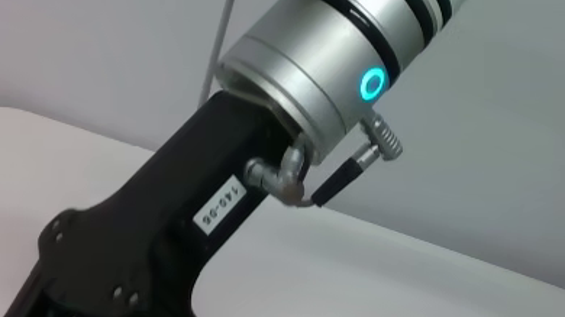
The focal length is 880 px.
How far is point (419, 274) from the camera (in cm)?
69.1
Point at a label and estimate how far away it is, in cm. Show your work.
Pixel: (231, 191)
Edges: (200, 226), (239, 183)
Size in pixels = sqrt((239 - 200)^2 + (226 - 183)^2) = 58 px
Actual size: about 2.2 cm
Depth = focal length * actual size / size in pixels = 880 * 2.2 / 58 = 33.4 cm
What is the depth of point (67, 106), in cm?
79.8
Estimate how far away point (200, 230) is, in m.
0.35
